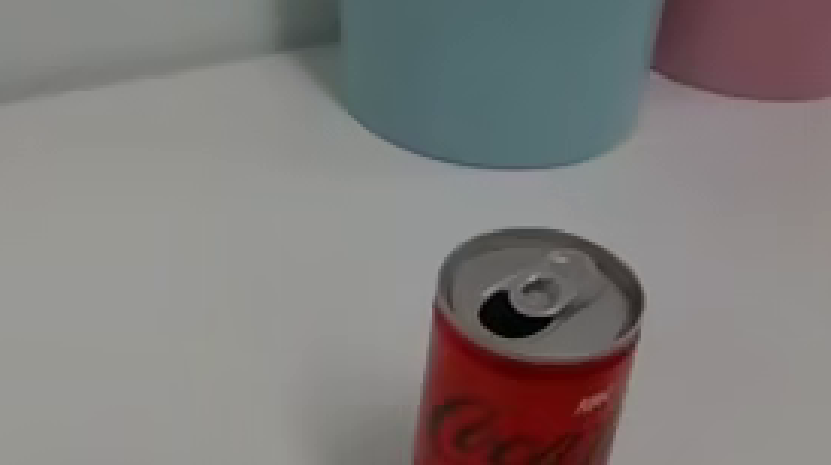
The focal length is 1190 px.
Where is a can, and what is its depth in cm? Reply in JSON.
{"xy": [524, 381], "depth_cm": 28.2}
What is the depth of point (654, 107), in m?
0.599
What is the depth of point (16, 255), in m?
0.455
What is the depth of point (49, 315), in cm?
42.8
